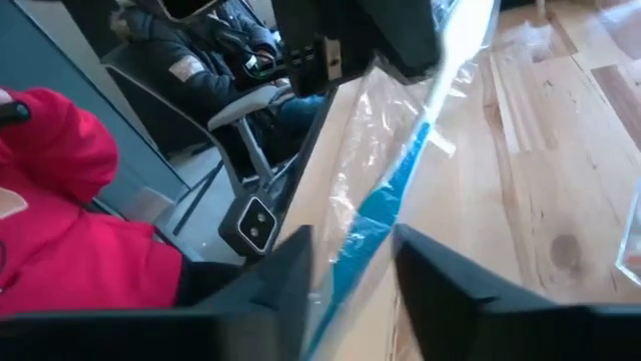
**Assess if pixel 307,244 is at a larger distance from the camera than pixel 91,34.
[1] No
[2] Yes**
1

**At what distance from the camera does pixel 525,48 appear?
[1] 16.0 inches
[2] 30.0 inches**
1

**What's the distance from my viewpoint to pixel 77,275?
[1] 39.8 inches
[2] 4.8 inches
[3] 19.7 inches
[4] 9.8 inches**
3

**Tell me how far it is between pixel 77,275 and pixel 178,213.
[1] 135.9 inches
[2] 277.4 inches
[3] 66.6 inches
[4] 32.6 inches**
3

